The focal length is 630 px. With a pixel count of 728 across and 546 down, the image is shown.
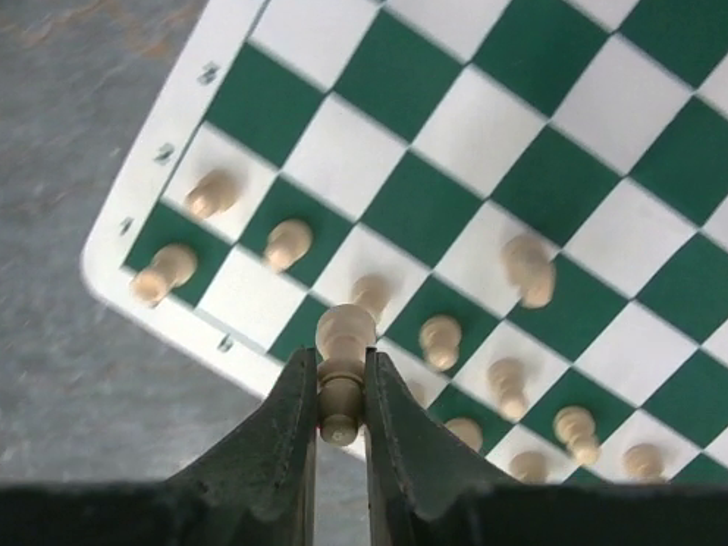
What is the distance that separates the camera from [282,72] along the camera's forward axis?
241mm

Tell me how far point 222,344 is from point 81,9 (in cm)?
14.6

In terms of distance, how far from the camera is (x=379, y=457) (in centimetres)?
8.8

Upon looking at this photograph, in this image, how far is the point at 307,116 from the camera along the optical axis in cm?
24.6

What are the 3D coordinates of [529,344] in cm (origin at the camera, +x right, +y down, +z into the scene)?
(7.0, 3.0, 27.1)

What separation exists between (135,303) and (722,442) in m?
0.268

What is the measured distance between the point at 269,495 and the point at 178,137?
8.29 inches

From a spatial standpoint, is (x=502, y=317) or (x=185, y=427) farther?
(x=185, y=427)

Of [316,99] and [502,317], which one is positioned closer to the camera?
[316,99]

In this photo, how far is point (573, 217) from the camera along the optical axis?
0.823 ft

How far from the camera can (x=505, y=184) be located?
24.9 centimetres

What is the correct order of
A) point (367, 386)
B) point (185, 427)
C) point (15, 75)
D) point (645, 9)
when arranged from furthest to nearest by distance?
point (185, 427), point (15, 75), point (645, 9), point (367, 386)

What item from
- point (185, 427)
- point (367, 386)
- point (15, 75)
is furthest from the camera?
point (185, 427)

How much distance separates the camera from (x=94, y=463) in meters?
0.314

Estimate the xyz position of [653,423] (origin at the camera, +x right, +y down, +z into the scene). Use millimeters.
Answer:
(128, 66, 279)

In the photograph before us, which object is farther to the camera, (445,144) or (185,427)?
(185,427)

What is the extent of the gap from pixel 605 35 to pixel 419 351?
142 millimetres

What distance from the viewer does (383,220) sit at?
0.258m

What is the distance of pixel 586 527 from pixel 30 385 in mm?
322

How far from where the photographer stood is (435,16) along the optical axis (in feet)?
0.755

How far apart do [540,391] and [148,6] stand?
224 millimetres

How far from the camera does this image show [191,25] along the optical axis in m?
0.240

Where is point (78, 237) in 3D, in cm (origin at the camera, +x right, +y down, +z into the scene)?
(-12.4, -1.6, 27.3)
